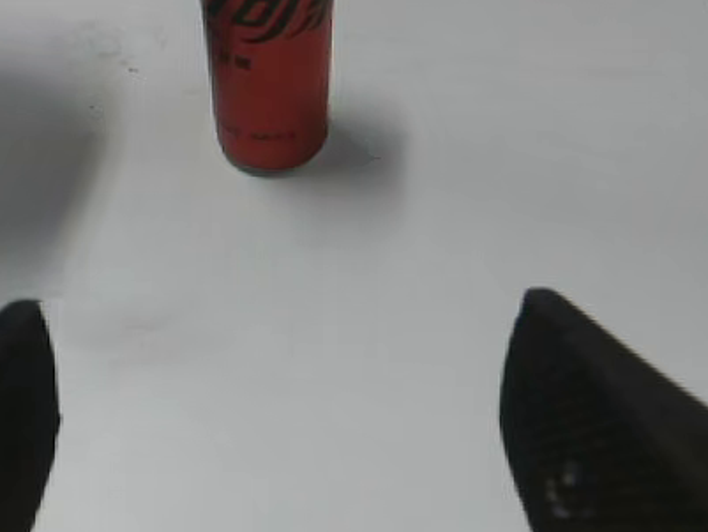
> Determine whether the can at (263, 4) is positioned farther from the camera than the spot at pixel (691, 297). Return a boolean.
false
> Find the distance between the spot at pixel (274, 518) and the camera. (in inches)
Looks like 12.4 in.
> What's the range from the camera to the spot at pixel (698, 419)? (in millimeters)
92 mm.
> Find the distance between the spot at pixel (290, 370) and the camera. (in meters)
Its depth is about 0.348 m.
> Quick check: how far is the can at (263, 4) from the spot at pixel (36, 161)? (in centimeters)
Approximately 15.2 cm.
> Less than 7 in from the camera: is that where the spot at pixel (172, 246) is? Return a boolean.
false
